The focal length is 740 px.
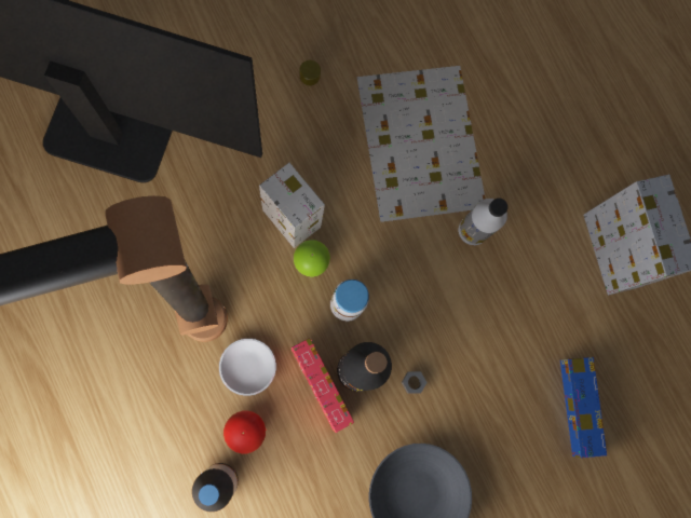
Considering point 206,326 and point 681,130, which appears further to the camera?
point 681,130

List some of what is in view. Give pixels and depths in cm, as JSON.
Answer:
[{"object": "bowl", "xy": [420, 485], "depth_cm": 132.0}, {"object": "cylinder", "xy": [310, 72], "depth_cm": 142.3}, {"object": "box", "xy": [640, 235], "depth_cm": 124.5}, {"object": "bottle", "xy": [483, 220], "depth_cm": 128.0}]

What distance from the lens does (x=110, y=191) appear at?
4.531 feet

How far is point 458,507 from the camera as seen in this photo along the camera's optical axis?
1.298 m

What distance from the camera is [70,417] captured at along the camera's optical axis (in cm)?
130.1

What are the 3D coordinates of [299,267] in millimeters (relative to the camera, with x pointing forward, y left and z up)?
(1334, 83, -15)

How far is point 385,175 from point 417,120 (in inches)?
5.13

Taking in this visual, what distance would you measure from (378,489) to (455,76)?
0.807 m

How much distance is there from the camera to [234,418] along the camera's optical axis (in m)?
1.268

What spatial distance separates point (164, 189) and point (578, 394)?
0.850m

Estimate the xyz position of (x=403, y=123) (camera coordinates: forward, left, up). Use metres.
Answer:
(1.449, -0.113, 0.266)

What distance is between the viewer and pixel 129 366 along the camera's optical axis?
1.324 meters

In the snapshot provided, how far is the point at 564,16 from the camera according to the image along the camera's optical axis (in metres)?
1.518

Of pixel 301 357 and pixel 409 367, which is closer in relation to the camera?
pixel 301 357

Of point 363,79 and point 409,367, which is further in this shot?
point 363,79

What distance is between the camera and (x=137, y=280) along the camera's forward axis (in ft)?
2.285

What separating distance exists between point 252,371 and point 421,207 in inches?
17.51

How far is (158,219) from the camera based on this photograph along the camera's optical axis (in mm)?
677
